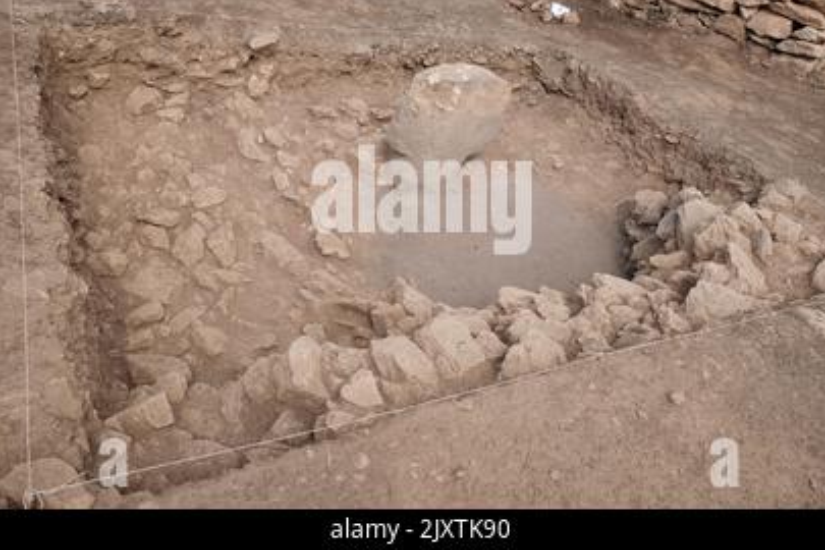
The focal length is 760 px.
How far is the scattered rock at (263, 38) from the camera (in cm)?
587.9
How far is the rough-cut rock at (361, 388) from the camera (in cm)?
324.8
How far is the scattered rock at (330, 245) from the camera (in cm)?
504.7
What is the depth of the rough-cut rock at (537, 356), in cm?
346.1
